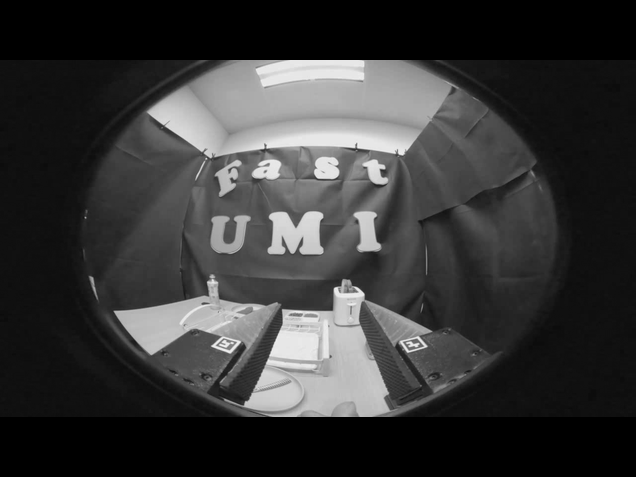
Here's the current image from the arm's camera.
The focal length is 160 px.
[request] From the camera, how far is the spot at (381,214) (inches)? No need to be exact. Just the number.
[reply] 41
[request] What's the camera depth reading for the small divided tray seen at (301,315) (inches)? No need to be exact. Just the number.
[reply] 27
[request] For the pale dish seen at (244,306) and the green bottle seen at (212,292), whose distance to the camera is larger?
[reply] pale dish
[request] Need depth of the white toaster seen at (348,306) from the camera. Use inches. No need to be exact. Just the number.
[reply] 23
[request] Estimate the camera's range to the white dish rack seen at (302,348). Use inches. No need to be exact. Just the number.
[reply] 15
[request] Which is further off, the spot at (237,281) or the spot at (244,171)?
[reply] spot at (244,171)
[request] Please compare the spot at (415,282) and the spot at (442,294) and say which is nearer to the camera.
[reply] spot at (442,294)
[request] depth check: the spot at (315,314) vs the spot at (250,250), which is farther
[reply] spot at (250,250)
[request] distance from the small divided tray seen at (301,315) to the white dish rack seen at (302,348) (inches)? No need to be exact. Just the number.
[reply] 13
